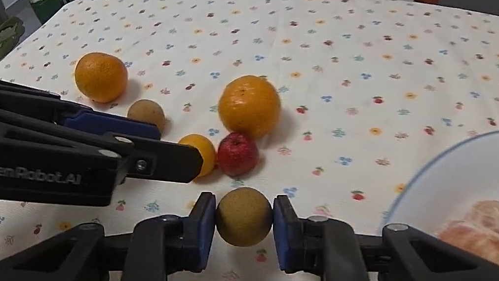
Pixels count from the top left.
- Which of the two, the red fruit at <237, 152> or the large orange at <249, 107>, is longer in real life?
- The large orange.
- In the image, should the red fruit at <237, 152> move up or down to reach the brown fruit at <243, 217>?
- Down.
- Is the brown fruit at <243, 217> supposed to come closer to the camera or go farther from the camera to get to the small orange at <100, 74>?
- Farther.
